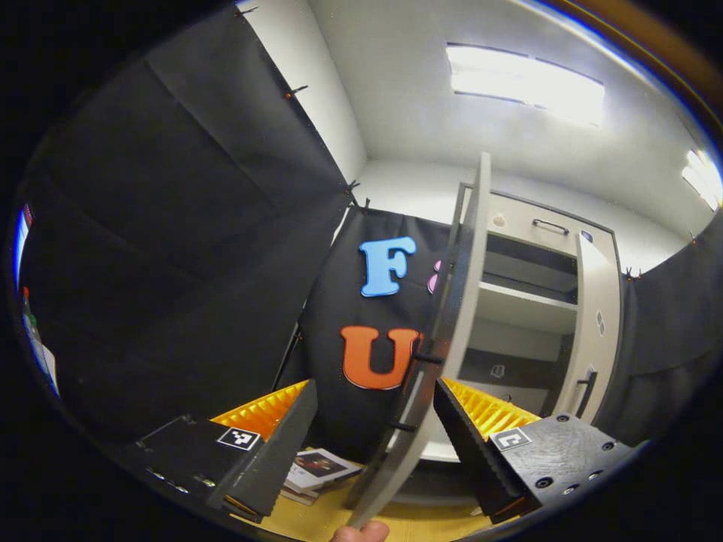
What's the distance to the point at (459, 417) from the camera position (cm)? 9.0 cm
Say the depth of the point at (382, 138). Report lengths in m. 1.946 m
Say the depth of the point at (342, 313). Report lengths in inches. 37.1 in
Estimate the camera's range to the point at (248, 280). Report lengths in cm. 70.0 cm
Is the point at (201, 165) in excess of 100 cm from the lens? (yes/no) no
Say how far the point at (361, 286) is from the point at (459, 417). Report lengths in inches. 36.2 in
